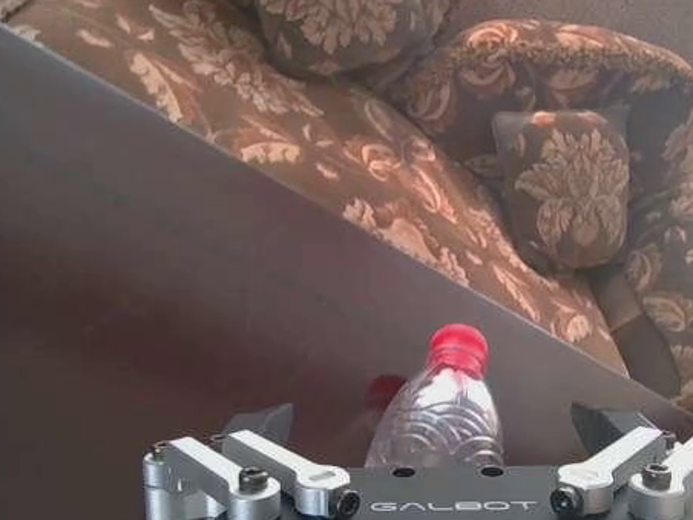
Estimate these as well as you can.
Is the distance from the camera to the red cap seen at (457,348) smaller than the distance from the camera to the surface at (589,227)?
yes
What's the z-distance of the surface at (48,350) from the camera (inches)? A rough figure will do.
10 inches
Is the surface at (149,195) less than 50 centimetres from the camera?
yes
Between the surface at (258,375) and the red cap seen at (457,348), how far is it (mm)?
102 millimetres
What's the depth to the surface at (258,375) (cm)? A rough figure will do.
30 centimetres
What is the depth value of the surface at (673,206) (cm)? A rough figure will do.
143 centimetres
